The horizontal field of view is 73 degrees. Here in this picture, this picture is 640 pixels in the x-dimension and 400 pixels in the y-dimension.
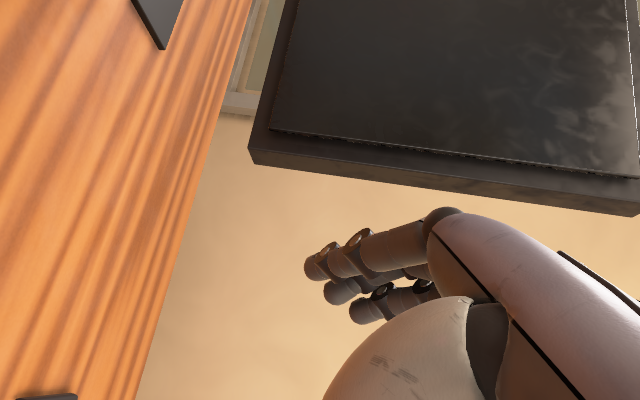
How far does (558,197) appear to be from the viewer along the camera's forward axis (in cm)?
38.5

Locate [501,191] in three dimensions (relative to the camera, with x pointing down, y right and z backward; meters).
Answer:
(-0.008, 0.165, -0.394)

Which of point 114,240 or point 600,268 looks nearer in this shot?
point 114,240

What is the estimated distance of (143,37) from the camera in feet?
1.741

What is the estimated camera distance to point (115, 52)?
1.575 ft

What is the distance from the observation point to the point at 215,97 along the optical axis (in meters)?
0.793

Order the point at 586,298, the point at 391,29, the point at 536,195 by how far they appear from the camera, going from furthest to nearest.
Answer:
the point at 391,29
the point at 536,195
the point at 586,298

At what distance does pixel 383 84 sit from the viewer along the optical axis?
40.9cm

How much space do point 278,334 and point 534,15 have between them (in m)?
1.343

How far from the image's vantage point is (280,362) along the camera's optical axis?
1509mm

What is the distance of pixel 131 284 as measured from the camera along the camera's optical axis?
1.935 feet

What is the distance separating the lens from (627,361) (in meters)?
0.057

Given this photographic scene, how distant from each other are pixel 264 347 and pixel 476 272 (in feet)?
5.065

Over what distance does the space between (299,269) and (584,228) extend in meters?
1.081

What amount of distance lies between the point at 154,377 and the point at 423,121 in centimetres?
147.1

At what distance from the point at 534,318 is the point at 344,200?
5.395ft

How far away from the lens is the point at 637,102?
402 millimetres

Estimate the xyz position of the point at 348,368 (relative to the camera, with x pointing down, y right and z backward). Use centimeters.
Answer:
(3.3, 0.6, -8.5)

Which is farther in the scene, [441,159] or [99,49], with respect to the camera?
[99,49]

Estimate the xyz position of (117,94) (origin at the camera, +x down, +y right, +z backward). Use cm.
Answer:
(-12.0, -23.1, -49.5)

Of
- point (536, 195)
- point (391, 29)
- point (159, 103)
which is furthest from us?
point (159, 103)

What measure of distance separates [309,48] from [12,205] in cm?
30.0

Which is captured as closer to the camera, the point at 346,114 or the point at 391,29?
the point at 346,114
